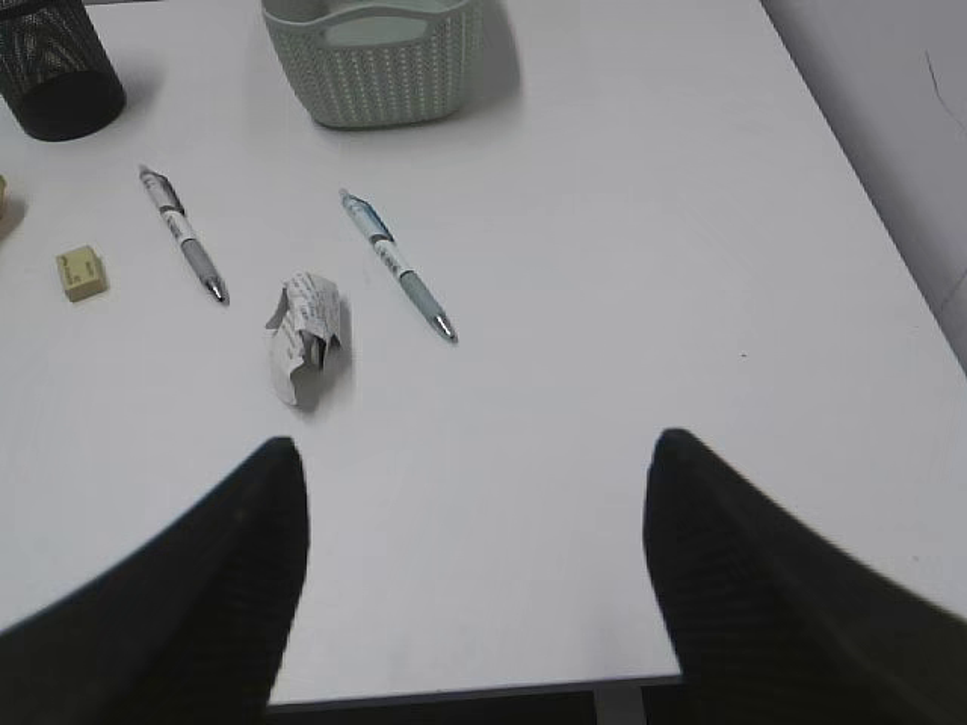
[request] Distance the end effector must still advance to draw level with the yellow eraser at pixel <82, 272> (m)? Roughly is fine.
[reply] 0.33 m
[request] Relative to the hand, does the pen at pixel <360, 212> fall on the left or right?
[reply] left
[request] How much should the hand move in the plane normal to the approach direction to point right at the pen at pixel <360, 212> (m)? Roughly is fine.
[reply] left: 0.07 m and down: 0.05 m
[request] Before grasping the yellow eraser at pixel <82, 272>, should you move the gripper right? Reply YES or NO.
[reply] NO
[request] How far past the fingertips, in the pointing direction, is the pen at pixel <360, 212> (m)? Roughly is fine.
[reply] 0.37 m
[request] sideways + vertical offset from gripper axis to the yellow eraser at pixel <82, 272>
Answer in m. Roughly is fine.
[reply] left: 0.23 m and down: 0.08 m
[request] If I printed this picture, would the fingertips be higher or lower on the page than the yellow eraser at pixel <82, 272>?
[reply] lower
